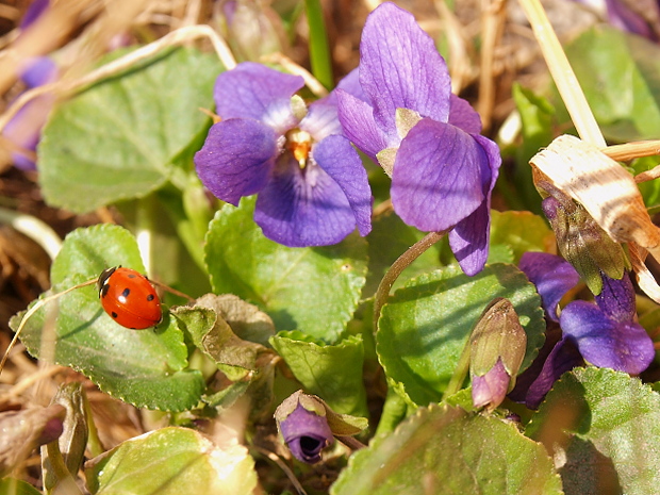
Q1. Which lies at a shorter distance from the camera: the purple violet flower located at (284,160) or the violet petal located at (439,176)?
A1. The violet petal

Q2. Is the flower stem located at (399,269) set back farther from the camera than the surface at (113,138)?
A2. No

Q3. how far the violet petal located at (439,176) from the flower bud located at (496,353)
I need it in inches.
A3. 0.6 in

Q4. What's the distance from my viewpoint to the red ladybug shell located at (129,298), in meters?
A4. 0.107 m

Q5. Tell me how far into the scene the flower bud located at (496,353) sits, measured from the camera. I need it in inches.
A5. 3.8 in

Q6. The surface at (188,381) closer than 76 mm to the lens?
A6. No

